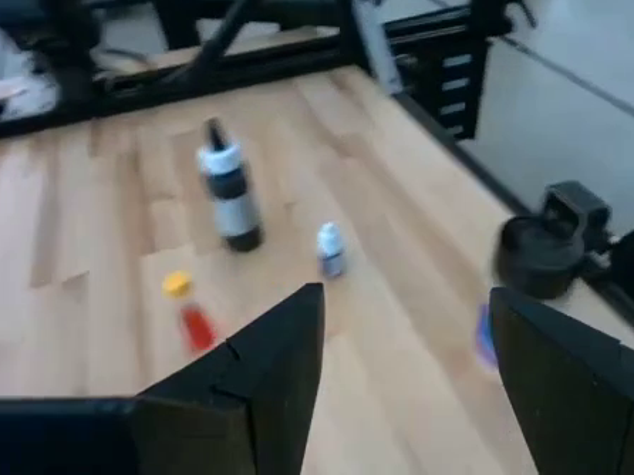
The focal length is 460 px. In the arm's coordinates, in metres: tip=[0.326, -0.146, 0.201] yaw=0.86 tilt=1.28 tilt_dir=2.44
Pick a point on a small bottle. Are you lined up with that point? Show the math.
Small bottle: pixel (330, 249)
Spot straight below the gripper: below the picture
Error right in the picture ≈ -0.041 m
Error up in the picture ≈ 0.196 m
Picture right, in the arm's axes = (cos(yaw), sin(yaw)) = (cos(0.86), sin(0.86)) = (0.652, 0.758)
Picture up, in the arm's axes = (-sin(yaw), cos(yaw)) = (-0.758, 0.652)
Move = error right × picture right + error up × picture up = -0.041 × (0.652, 0.758) + 0.196 × (-0.758, 0.652) = (-0.175, 0.097) m
Goal = tip + move = (0.326, -0.146) + (-0.175, 0.097) = (0.151, -0.049) m
Length of the move = √((-0.175)² + 0.097²) = 0.200 m
Lined up (within 0.02 m)? 0.200 ≥ 0.02, so no
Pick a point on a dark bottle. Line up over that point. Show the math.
Dark bottle: pixel (232, 198)
Spot straight below the gripper: below the picture
Error right in the picture ≈ -0.117 m
Error up in the picture ≈ 0.221 m
Picture right, in the arm's axes = (cos(yaw), sin(yaw)) = (cos(0.86), sin(0.86)) = (0.652, 0.758)
Picture up, in the arm's axes = (-sin(yaw), cos(yaw)) = (-0.758, 0.652)
Move = error right × picture right + error up × picture up = -0.117 × (0.652, 0.758) + 0.221 × (-0.758, 0.652) = (-0.244, 0.055) m
Goal = tip + move = (0.326, -0.146) + (-0.244, 0.055) = (0.082, -0.091) m
Length of the move = √((-0.244)² + 0.055²) = 0.250 m
Lined up already (within 0.02 m)? 0.250 ≥ 0.02, so no
